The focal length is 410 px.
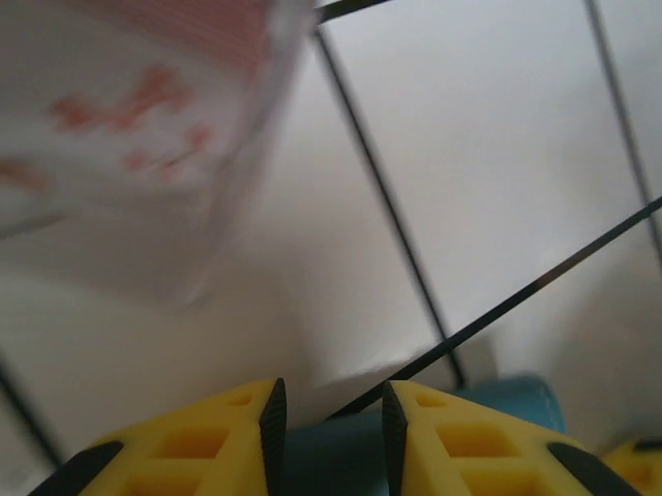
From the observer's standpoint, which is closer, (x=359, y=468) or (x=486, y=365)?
(x=359, y=468)

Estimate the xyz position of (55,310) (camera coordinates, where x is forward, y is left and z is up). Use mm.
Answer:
(89, 60, -13)

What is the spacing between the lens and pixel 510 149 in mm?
130

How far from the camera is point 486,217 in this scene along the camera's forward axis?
5.02 inches

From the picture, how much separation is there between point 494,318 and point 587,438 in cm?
6.4

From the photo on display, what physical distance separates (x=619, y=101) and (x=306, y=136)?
119mm

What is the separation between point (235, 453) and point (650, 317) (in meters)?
0.168

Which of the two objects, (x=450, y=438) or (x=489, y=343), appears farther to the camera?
(x=489, y=343)

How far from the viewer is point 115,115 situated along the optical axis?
5.3 cm

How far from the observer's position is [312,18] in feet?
0.347

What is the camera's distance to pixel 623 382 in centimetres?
15.2

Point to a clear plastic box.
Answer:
[125,124]

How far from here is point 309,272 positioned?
0.109 meters

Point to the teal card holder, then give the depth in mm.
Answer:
(522, 404), 109 mm

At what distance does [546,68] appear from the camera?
13.3cm

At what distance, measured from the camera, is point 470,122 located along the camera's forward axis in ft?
0.407

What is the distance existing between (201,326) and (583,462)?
8.0cm

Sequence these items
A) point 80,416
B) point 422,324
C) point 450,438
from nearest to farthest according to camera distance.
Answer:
point 450,438, point 80,416, point 422,324

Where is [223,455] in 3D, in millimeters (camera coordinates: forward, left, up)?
(60, 16, -30)
